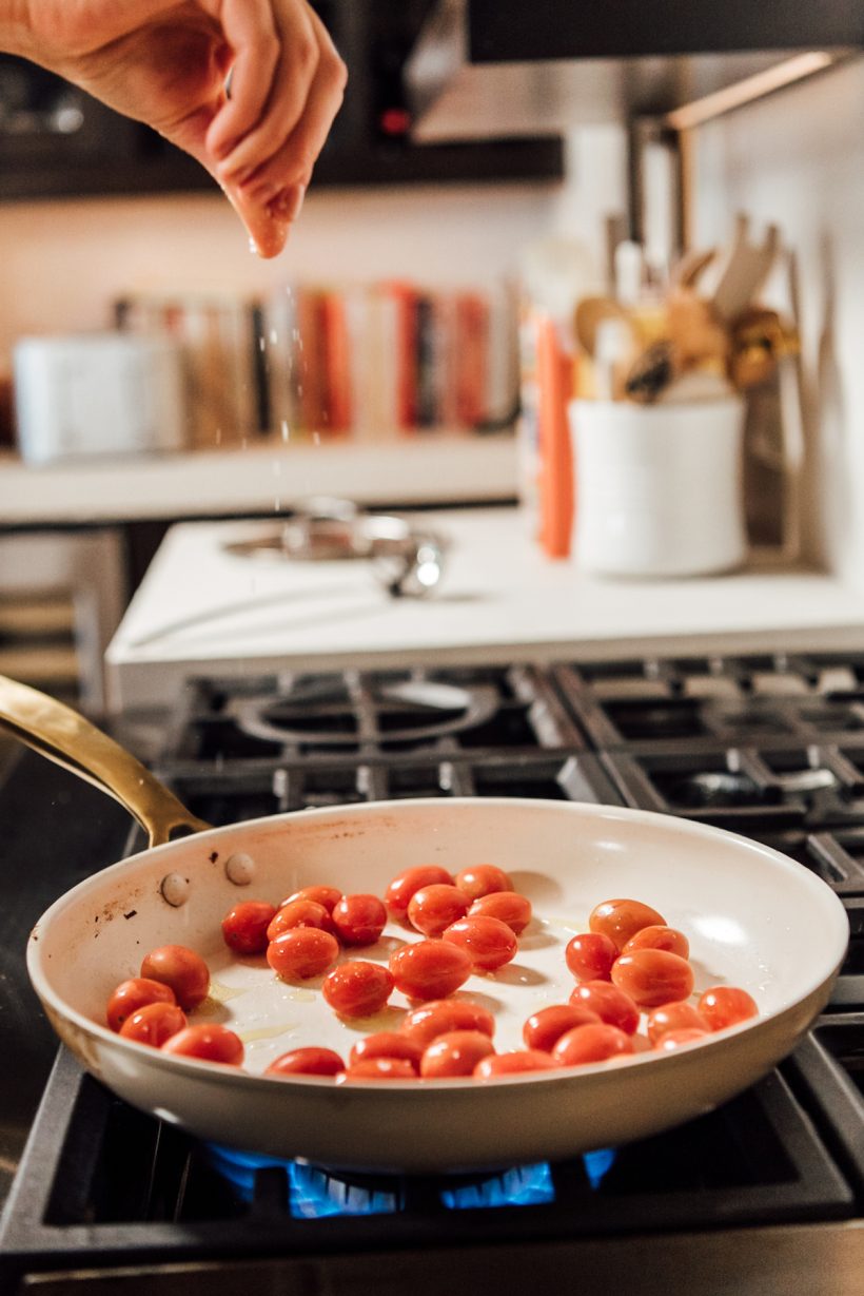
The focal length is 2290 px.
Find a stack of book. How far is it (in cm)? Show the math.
Location: (340, 361)
Endpoints: (119, 326), (515, 364)
Span in the image = sqrt((515 - 119)^2 + (364 - 326)^2) = 398 px
Actual span ≈ 53.4 cm
Depth = focal length * actual span / span in the image = 2290 * 53.4 / 398 = 307.3 cm
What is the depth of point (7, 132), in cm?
286.0
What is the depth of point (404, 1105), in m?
0.835
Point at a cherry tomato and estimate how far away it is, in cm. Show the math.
Location: (446, 1020)
Endpoints: (400, 1026), (491, 1014)
Span in the image = sqrt((491 - 400)^2 + (1026 - 1014)^2) = 92 px
Actual span ≈ 3.7 cm
Depth = focal length * actual span / span in the image = 2290 * 3.7 / 92 = 92.1 cm
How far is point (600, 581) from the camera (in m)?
1.805
